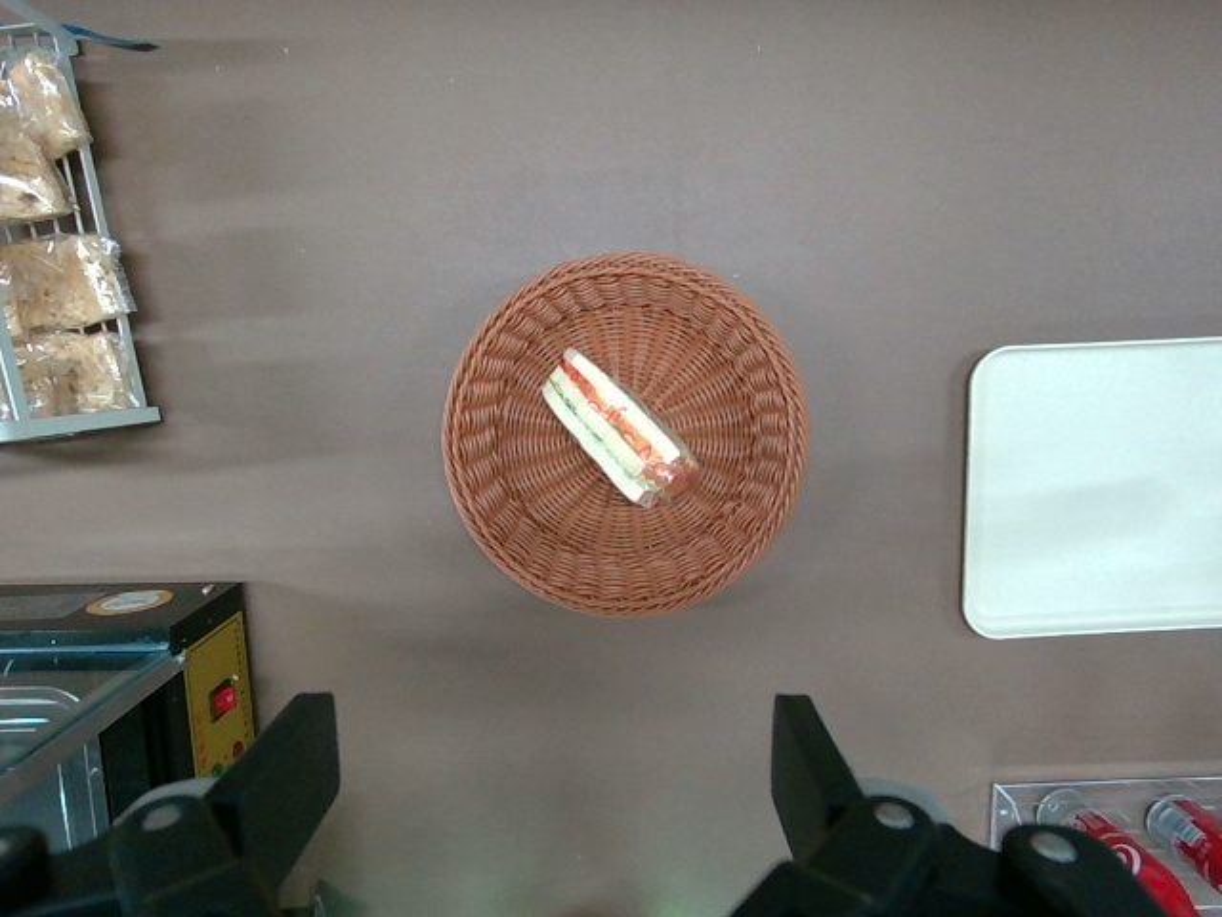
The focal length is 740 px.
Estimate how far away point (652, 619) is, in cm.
64.7
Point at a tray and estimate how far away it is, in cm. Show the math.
Location: (1096, 478)
Edges: (1092, 342), (1092, 633)
Span in pixels = 633 - 342 = 291 px
Real span ≈ 25.5 cm
Depth = focal length * real span / span in pixels = 740 * 25.5 / 291 = 64.8 cm
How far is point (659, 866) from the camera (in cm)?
68.1
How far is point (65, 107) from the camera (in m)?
0.53
